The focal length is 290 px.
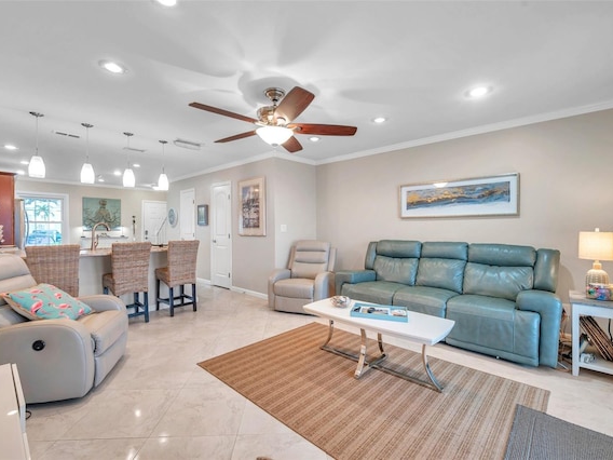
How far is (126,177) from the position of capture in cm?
375

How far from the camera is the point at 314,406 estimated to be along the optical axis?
80.1 inches

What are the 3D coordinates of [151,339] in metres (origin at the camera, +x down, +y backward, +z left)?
(1.20, -3.22, 1.70)

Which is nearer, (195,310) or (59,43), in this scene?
(59,43)

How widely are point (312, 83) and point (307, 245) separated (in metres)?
2.71

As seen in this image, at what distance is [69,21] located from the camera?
5.61 feet

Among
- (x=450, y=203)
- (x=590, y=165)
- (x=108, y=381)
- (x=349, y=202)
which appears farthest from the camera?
(x=349, y=202)

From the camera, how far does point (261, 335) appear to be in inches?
132

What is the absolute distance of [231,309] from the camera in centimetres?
437

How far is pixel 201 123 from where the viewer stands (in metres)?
3.42

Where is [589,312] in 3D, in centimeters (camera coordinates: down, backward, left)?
(67, -237, -228)

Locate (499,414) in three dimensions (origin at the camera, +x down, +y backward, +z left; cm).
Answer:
(122, -194, -127)

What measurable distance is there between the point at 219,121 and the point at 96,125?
154 cm

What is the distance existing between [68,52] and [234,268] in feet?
13.2

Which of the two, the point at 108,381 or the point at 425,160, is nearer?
the point at 108,381

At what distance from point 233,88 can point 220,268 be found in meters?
4.06

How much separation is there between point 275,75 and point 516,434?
9.54ft

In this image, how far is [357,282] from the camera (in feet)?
12.7

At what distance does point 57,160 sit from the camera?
5.28 metres

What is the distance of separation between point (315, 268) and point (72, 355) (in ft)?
10.1

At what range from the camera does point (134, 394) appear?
217 centimetres

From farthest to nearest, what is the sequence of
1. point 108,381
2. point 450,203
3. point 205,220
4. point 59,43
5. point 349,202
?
point 205,220 > point 349,202 > point 450,203 > point 108,381 > point 59,43

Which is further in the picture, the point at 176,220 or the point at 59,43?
the point at 176,220
